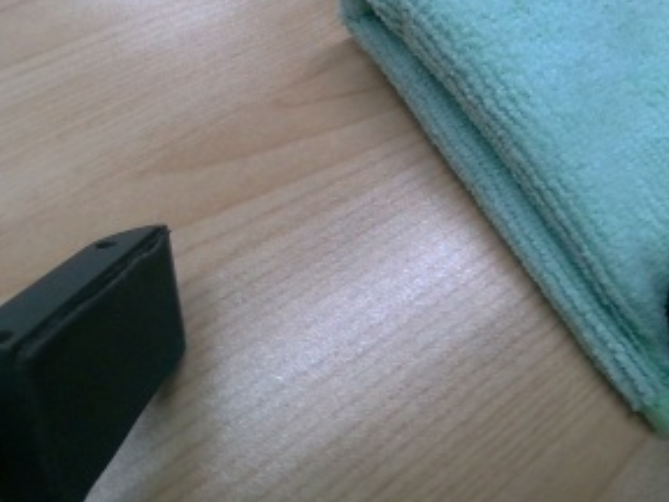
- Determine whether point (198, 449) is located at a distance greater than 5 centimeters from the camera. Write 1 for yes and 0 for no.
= 1
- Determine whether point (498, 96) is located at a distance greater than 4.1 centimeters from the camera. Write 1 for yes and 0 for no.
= 1
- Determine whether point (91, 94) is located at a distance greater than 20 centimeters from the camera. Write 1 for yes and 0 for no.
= 0
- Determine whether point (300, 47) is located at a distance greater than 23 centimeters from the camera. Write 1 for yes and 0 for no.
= 0
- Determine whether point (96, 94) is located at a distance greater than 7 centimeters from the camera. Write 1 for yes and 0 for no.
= 1
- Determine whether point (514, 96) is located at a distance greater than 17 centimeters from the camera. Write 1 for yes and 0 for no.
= 0
